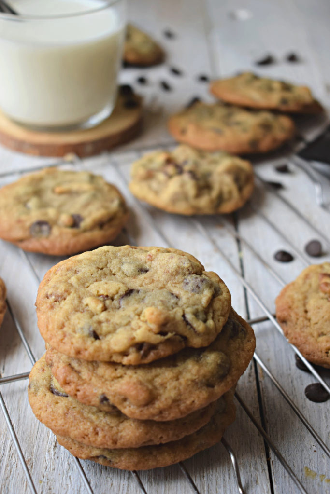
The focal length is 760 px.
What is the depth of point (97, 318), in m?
0.298
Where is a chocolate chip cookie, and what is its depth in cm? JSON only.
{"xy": [160, 376], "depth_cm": 29.1}
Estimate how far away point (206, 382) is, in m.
0.293
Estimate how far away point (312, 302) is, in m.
0.366
